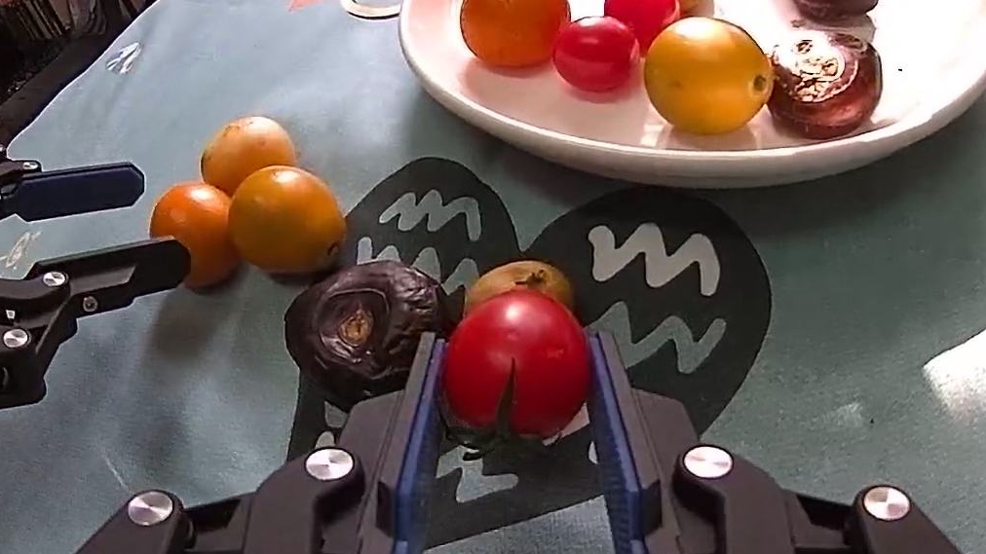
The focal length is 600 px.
**Trading the positions of the yellow fruit @ (x=707, y=71) and the dark wrinkled fruit @ (x=356, y=326), which of them, the yellow fruit @ (x=707, y=71) or the dark wrinkled fruit @ (x=356, y=326), moves to the left?**
The yellow fruit.

**If a curtain were drawn across the photo starting from the right edge, would the yellow fruit @ (x=707, y=71) be hidden before the centre is?**
Yes.

**If both were the same real size, which would look bigger in the photo: the red tomato @ (x=528, y=335) or the dark wrinkled fruit @ (x=356, y=326)?**
The red tomato.

**Horizontally in the camera view, the space between the red tomato @ (x=528, y=335) and the dark wrinkled fruit @ (x=356, y=326) lies on which side of the red tomato @ (x=528, y=335), left or right?**
Left.

**Rotate this image 180 degrees: would the yellow fruit @ (x=707, y=71) then appear lower than the red tomato @ (x=528, y=335)?**
Yes.

